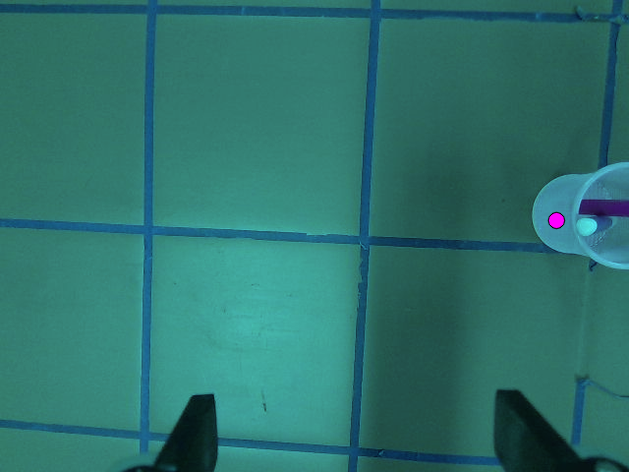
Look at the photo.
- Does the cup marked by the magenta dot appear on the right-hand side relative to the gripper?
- Yes
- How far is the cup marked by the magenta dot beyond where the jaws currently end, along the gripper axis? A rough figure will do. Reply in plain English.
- 27 cm in the pointing direction.
